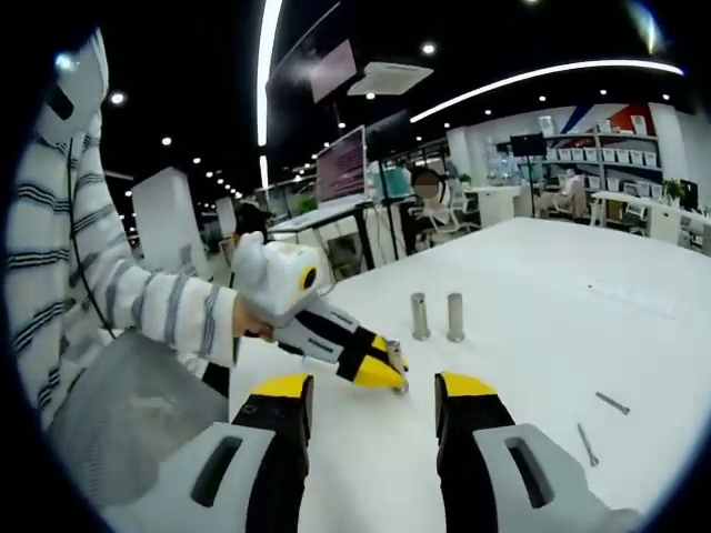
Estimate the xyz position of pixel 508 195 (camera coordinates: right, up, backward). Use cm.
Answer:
(215.0, 115.5, -301.0)

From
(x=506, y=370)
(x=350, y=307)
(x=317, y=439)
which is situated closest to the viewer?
(x=317, y=439)

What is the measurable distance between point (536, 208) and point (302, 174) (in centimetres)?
474.4

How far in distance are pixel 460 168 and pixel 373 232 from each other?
473.9cm

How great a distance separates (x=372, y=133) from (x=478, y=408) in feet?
7.245

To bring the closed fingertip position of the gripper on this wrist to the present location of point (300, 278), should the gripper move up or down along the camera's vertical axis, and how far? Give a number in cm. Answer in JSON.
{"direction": "up", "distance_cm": 5.6}

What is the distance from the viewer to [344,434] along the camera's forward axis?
0.187 m

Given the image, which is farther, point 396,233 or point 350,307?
point 396,233

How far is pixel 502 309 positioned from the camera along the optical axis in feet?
1.075

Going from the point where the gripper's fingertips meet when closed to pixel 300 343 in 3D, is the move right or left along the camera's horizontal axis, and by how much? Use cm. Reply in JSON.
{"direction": "left", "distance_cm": 6.6}

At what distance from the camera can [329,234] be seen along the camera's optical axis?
197.9cm

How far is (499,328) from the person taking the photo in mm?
288

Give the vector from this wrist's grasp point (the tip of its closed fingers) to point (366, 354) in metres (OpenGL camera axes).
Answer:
(-0.006, -0.018, -0.090)

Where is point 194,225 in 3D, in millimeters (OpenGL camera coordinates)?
(-3466, 913, -3736)

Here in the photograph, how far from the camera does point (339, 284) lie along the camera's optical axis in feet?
1.908

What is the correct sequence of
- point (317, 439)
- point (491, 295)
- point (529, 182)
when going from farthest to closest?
point (529, 182) > point (491, 295) > point (317, 439)

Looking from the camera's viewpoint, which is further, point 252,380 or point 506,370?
point 252,380

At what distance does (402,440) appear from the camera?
0.561ft

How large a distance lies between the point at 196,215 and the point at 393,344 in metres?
5.294

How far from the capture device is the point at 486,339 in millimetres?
277

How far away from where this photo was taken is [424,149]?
17.309 feet

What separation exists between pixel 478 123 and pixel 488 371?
6.330 metres

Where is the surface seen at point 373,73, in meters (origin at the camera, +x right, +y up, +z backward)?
(0.081, 2.591, -2.277)

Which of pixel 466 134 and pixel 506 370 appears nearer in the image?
pixel 506 370

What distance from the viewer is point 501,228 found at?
31.83 inches

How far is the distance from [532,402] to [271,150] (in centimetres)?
566.0

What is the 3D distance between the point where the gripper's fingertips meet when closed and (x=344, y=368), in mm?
84
